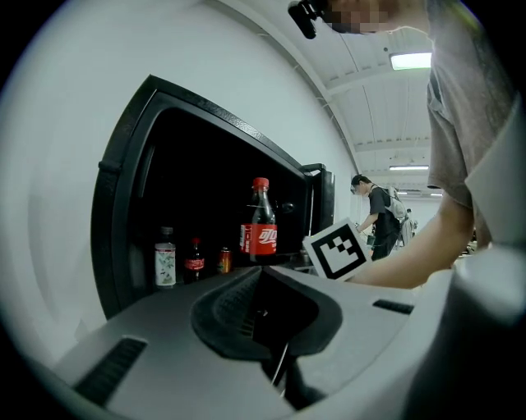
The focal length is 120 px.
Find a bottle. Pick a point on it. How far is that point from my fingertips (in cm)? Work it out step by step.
Where the fingertips would meet: at (272, 265), depth ≈ 11.0 cm
Bottle: at (258, 238), depth ≈ 18.5 cm
Forward = object depth - fingertip depth = 18.5 - 11.0 = 7.5 cm
Right of the fingertips ≈ -1.6 cm
Down from the fingertips ≈ -0.9 cm
Distance = sqrt(forward^2 + right^2 + down^2) = sqrt(7.5^2 + (-1.6)^2 + (-0.9)^2) = 7.7 cm
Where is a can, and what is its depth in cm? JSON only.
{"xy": [225, 254], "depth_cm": 42.0}
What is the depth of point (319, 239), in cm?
13.4
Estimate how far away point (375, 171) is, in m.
3.178
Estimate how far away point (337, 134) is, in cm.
199.8
